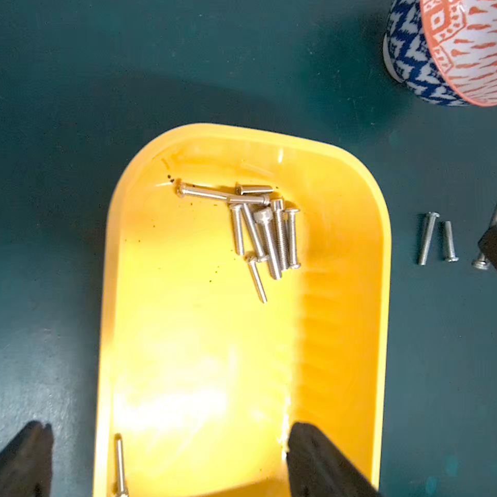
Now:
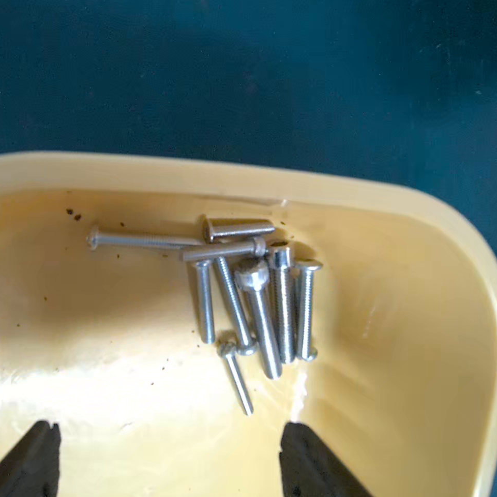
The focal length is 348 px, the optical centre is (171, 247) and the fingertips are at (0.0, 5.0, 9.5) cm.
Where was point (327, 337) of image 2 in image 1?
[305, 255]
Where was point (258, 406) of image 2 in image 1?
[269, 297]
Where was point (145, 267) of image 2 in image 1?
[205, 211]
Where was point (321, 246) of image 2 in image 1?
[298, 200]
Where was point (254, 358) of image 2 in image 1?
[266, 265]
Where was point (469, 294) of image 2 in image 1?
[371, 210]
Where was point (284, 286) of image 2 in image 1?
[280, 222]
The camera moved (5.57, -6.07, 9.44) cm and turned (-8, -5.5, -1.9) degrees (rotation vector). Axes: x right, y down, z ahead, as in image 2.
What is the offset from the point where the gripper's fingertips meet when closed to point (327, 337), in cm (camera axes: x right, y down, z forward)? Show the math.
Match in image 1: (305, 255)
Lens distortion: small
Corrected for the turn = (305, 255) rotated by (8, 5.5, 1.9) degrees = (346, 211)
Disparity in y = 211 − 337 = -126 px
Pixels from centre = 211 − 247 = -36 px
Depth = (focal length × move down − pixels from centre × move ahead) / disparity = (348 × (-6.07) − (-36) × 9.44) / (-126) = (-2112.36 − (-339.84)) / (-126) = -1772.52 / (-126) = 14.1 cm
Right of the camera ≈ 6.3 cm
Down from the camera ≈ 3.4 cm
Offset = (right, down, depth) − fingertips = (6.3, 3.4, 14.1) − (0.0, 5.0, 9.5) = (6.3, -1.6, 4.6) cm
Is that point where the fingertips would close? no
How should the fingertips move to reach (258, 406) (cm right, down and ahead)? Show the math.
Match in image 1: (269, 297)
Lens distortion: small
Corrected for the turn = (269, 297) rotated by (8, 5.5, 1.9) degrees = (304, 253)
Disparity in y = 253 − 406 = -153 px
Pixels from centre = 253 − 247 = 6 px
Depth = (focal length × move down − pixels from centre × move ahead) / disparity = (348 × (-6.07) − 6 × 9.44) / (-153) = (-2112.36 − 56.64) / (-153) = -2169 / (-153) = 14.2 cm
Right of the camera ≈ 3.5 cm
Down from the camera ≈ 6.1 cm
Offset = (right, down, depth) − fingertips = (3.5, 6.1, 14.2) − (0.0, 5.0, 9.5) = (3.5, 1.1, 4.7) cm
Is that point where the fingertips would close? no
